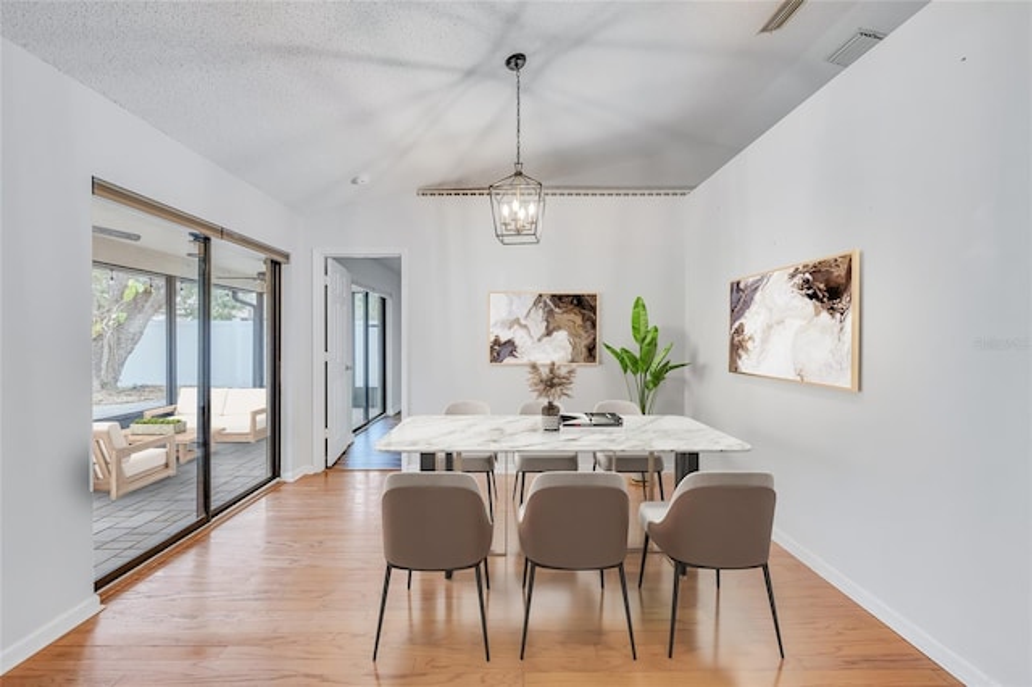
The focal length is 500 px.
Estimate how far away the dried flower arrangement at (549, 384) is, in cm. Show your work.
Edge pixels: (552, 361), (552, 415)
Physical span ≈ 30.6 cm
Apparent span = 415 − 361 = 54 px
Depth = focal length × physical span ÷ apparent span = 500 × 30.6 ÷ 54 = 283.3 cm
